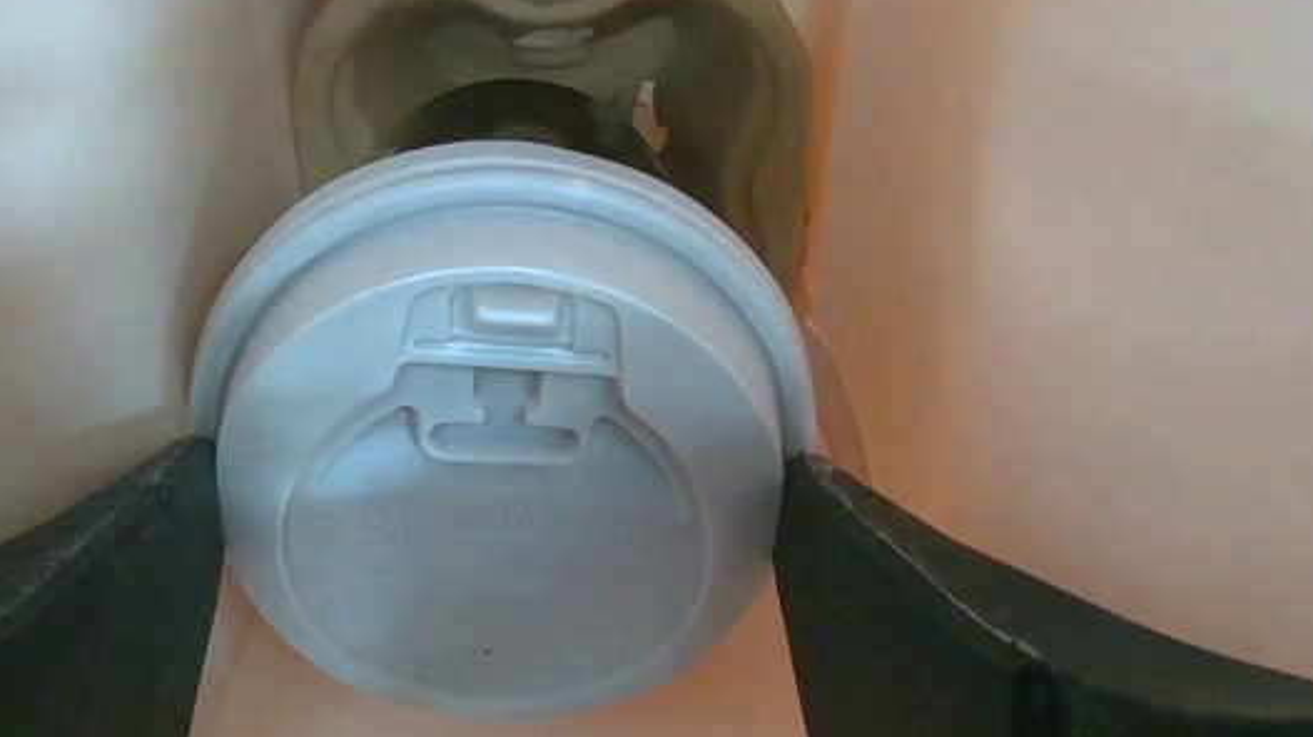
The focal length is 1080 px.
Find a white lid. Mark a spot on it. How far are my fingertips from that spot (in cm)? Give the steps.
Where the fingertips would meet: at (498, 470), depth ≈ 14.9 cm
White lid: at (499, 389), depth ≈ 13.5 cm
Ahead = object depth - fingertip depth = 13.5 - 14.9 = -1.4 cm
Right of the fingertips ≈ 0.0 cm
Down from the fingertips ≈ -1.2 cm
Straight-line distance = √(ahead² + right² + down²) = √((-1.4)² + 0.0² + (-1.2)²) = 1.8 cm
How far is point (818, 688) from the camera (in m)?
0.125
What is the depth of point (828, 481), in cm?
12.7
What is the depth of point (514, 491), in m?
0.140
